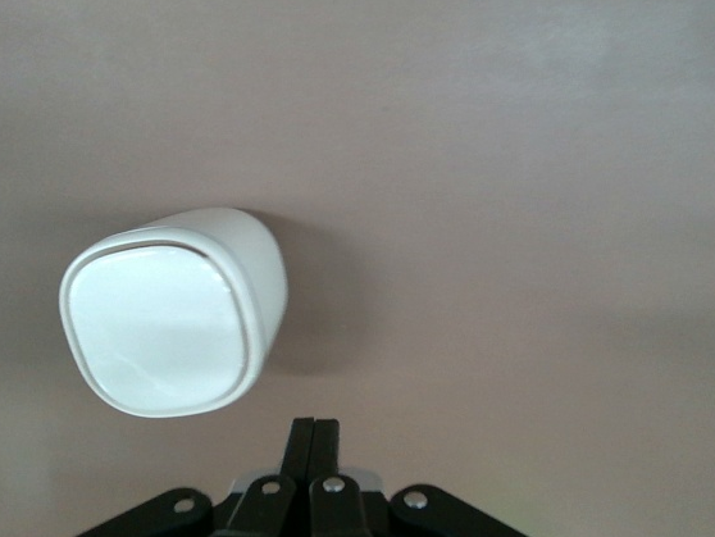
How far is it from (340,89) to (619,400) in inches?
14.85

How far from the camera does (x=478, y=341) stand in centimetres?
45.1

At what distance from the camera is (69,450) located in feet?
1.675

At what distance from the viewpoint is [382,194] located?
418 millimetres

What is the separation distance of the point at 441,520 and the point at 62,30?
46.4 cm

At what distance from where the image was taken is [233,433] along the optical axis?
1.619 ft

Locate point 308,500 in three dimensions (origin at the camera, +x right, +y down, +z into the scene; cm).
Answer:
(-1.2, 5.5, 11.7)

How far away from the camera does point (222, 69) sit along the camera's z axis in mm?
397

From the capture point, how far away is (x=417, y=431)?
0.481 metres

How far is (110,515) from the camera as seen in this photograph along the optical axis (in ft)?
1.750

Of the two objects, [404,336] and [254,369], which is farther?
[404,336]

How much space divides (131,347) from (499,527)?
28.7cm

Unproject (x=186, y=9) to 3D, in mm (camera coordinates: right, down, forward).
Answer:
(-136, -206, 386)

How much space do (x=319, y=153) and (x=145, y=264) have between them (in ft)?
0.575

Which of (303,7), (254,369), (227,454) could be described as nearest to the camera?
(254,369)

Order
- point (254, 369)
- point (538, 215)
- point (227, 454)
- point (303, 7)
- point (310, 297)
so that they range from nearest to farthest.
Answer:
point (254, 369), point (303, 7), point (538, 215), point (310, 297), point (227, 454)

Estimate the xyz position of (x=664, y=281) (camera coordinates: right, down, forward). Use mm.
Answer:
(265, 11, 427)

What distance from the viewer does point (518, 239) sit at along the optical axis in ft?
1.388

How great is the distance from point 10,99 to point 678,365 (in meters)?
0.632

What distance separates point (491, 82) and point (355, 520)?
1.212ft

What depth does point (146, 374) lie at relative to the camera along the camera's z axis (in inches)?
12.85

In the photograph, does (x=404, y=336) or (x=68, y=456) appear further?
(x=68, y=456)

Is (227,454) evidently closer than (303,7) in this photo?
No
